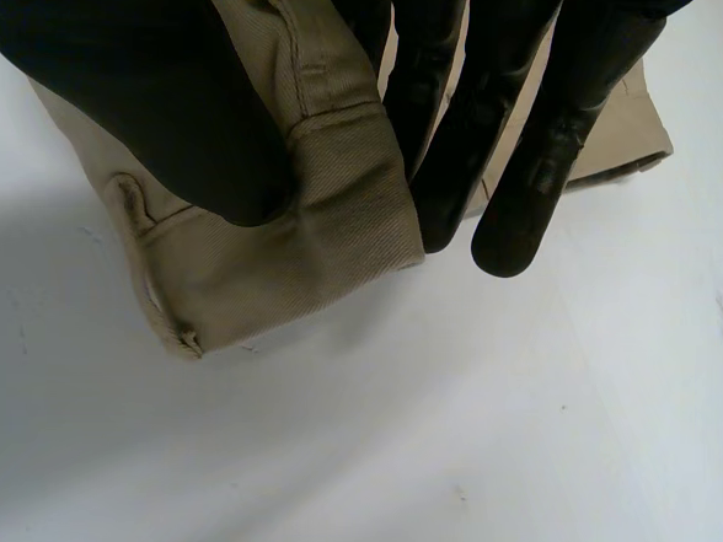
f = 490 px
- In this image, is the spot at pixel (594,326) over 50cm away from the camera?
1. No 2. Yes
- 1
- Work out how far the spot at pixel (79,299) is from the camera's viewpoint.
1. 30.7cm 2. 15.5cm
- 2
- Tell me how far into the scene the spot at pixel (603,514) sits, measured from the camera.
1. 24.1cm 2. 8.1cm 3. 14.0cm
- 1
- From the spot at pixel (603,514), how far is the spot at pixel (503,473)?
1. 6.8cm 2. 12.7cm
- 1
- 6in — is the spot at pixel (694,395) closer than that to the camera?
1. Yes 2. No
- 2
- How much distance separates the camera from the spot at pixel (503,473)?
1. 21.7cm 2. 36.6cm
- 1
